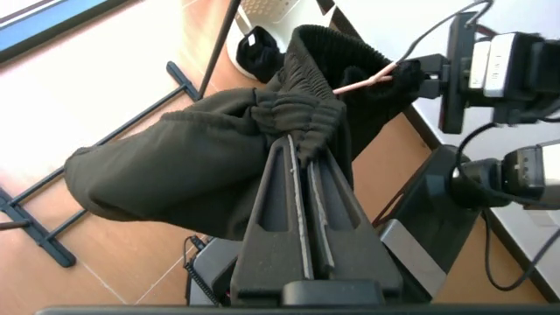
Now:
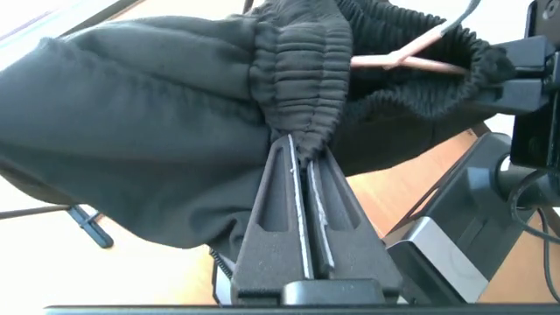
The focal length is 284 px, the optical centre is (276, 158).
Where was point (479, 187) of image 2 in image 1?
[436, 192]
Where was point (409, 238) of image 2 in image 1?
[381, 238]
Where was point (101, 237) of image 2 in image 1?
[63, 256]
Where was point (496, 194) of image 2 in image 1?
[450, 198]
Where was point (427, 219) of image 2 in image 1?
[395, 221]
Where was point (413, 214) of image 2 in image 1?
[383, 217]
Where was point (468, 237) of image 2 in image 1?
[429, 237]
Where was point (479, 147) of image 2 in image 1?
[434, 158]
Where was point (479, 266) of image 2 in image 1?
[439, 262]
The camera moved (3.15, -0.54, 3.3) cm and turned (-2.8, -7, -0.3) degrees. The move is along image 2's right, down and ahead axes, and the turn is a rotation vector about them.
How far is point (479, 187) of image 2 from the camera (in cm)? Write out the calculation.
In image 1: (436, 192)
Lens distortion: small
Without the rotation = (436, 192) rotated by (2.8, 7, 0.3) degrees = (484, 181)
Shift in y = 181 − 187 = -6 px, too small to triangulate
Depth ≈ 44.0 cm
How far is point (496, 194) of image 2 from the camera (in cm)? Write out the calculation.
In image 1: (450, 198)
Lens distortion: small
Without the rotation = (450, 198) rotated by (2.8, 7, 0.3) degrees = (500, 188)
Shift in y = 188 − 194 = -6 px, too small to triangulate
Depth ≈ 43.8 cm
